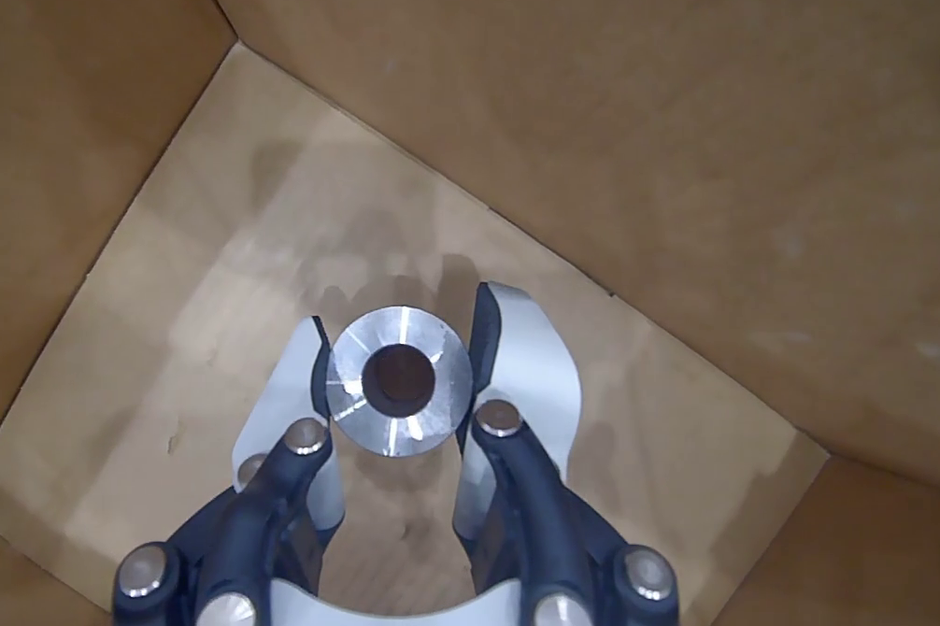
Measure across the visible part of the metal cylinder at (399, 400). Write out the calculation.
Actual size: about 3.5 cm
Endpoints: (399, 306), (399, 456)
Size in the image = 456 - 306 = 150 px
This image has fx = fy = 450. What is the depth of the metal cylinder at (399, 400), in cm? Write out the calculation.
Depth = focal length * actual size / size in the image = 450 * 3.5 / 150 = 10.5 cm
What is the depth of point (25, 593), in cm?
16.3
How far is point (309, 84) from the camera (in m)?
0.167
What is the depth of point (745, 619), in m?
0.170
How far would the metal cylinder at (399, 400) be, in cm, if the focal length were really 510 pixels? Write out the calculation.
Depth = focal length * actual size / size in the image = 510 * 3.5 / 150 = 11.9 cm
